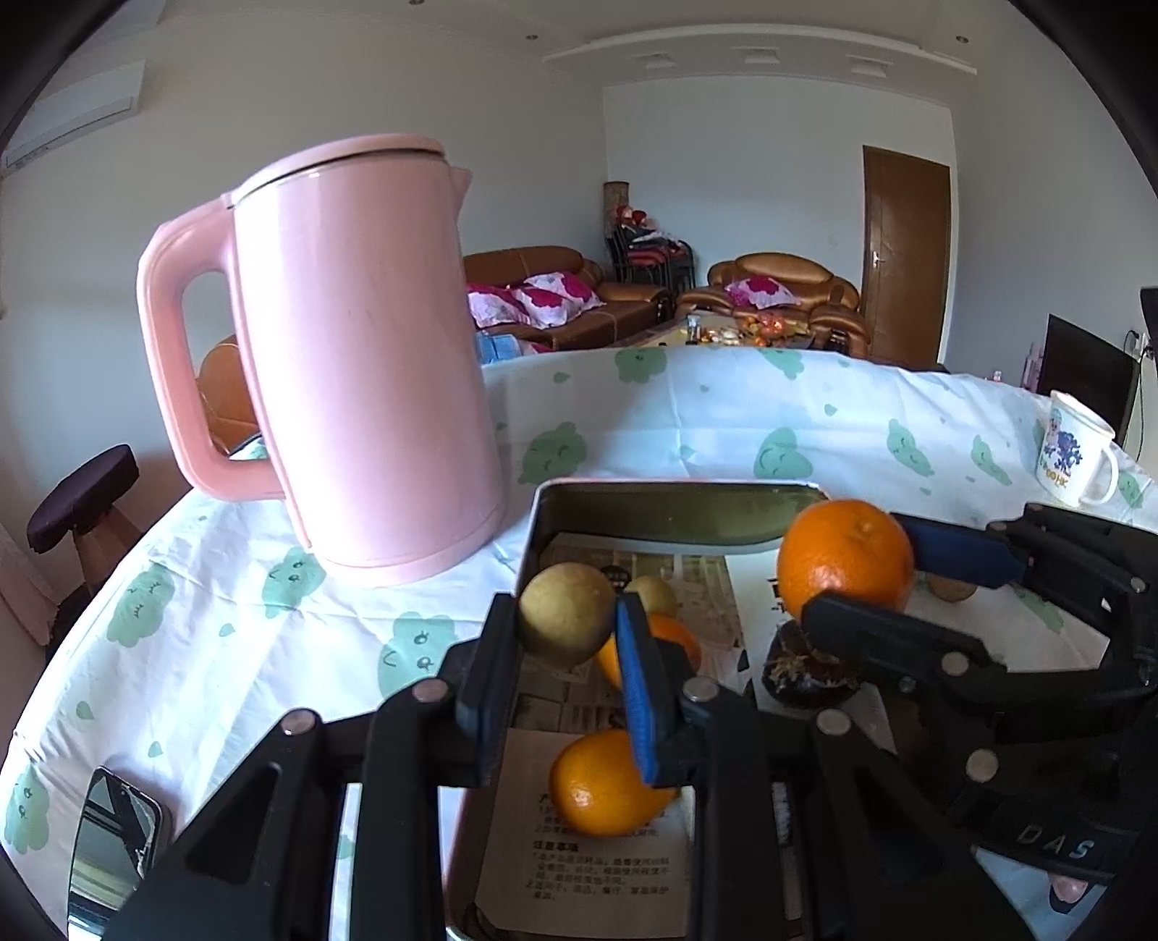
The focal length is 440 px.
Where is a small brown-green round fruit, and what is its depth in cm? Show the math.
Position in the image: (569, 602)
Edge pixels: (567, 562), (567, 668)
Span in pixels = 668 - 562 = 106 px
Actual span: about 2.8 cm
Distance = focal length * actual span / span in pixels = 440 * 2.8 / 106 = 11.6 cm
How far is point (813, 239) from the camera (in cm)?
307.2
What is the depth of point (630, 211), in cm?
363.9
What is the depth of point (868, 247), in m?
2.852
